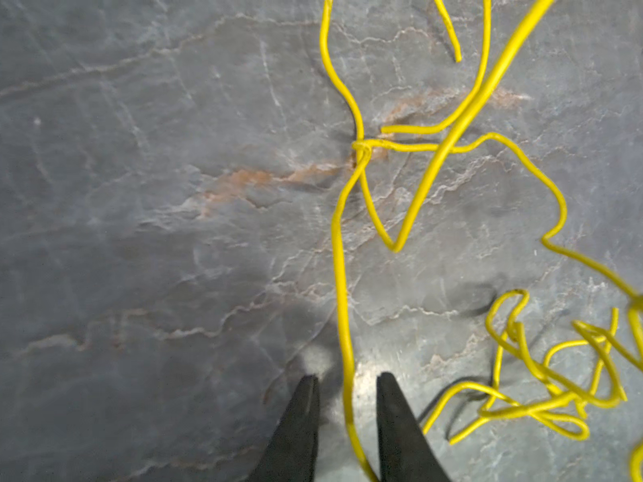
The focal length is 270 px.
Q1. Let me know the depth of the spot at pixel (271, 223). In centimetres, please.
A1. The spot at pixel (271, 223) sits about 9.9 cm away.

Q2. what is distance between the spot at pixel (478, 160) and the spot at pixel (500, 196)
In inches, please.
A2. Best guess: 0.9 in.

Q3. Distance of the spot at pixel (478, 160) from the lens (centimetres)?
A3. Its depth is about 13.0 cm.

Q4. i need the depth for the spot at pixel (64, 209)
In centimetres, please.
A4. The camera is 8.2 cm from the spot at pixel (64, 209).

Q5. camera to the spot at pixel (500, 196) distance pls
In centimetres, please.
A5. Depth: 13.4 cm.

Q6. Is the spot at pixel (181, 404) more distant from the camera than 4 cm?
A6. Yes

